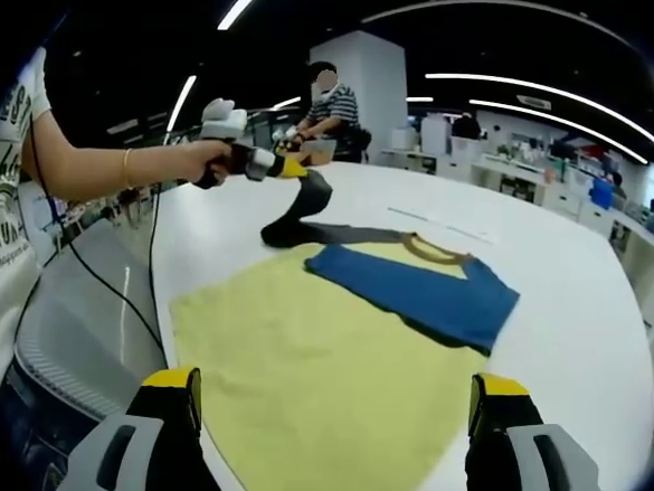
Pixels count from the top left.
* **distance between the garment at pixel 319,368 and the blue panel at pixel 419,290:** 167 mm
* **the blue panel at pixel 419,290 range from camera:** 291 mm
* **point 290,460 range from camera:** 120 mm
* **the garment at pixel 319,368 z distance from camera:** 202 mm
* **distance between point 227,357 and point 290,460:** 129 mm
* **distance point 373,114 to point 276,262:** 2946 mm
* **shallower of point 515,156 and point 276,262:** point 276,262
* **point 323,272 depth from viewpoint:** 343 mm
